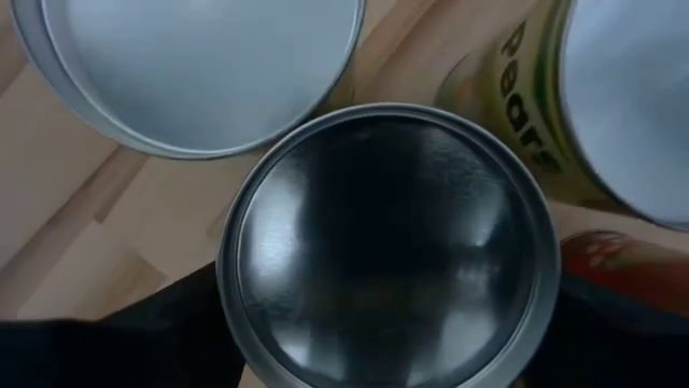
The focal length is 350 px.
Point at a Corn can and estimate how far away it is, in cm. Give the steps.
Pixel: (389, 248)
Edge pixels: (221, 245), (557, 245)
Apparent size = 557 - 221 = 336 px
Real size ≈ 6.8 cm
Distance = focal length · real size / apparent size = 350 · 6.8 / 336 = 7.1 cm
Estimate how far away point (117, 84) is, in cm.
6.8
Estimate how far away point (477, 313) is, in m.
0.070
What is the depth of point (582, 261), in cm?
14.9
